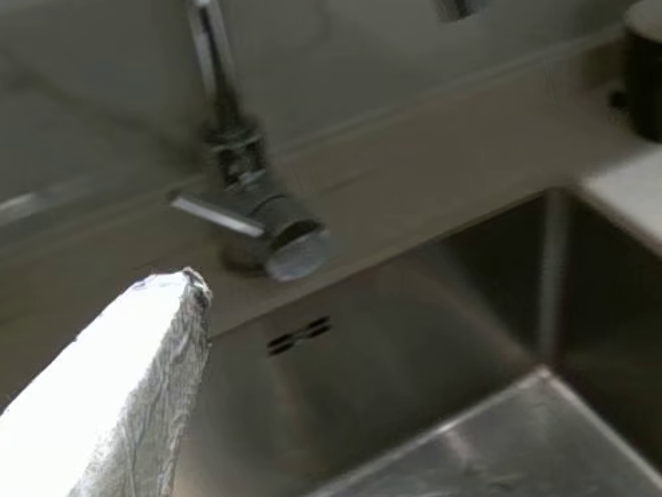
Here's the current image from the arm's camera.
Q1. So how far away from us is pixel 609,91 in this picture?
A: 119 in
B: 60 in
C: 236 in
D: 30 in
A1. D

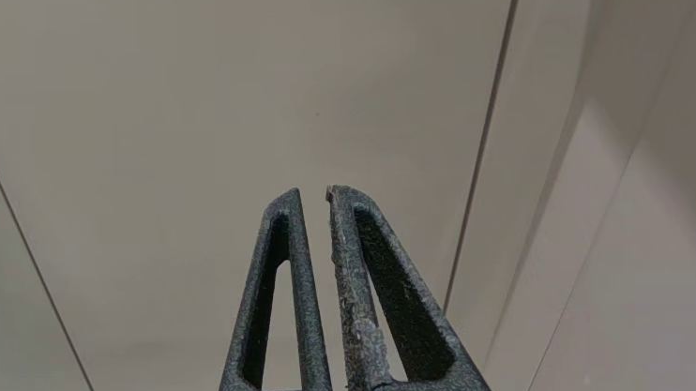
Q2. So how far away from us is pixel 27,379 in this picture?
A: 29 in
B: 43 in
C: 64 in
D: 20 in
A2. D

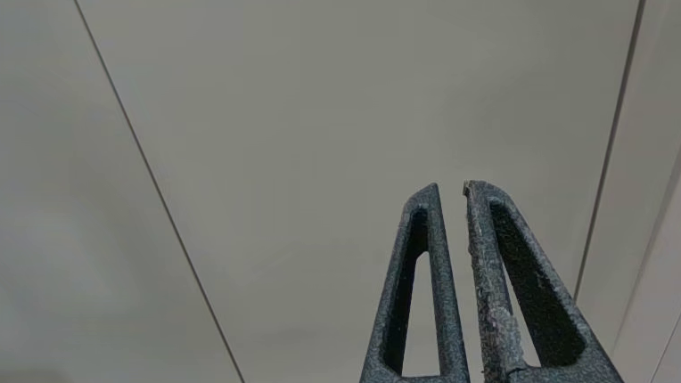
Q3. So how far away from us is pixel 652,256 in this picture?
A: 17 in
B: 9 in
A3. A

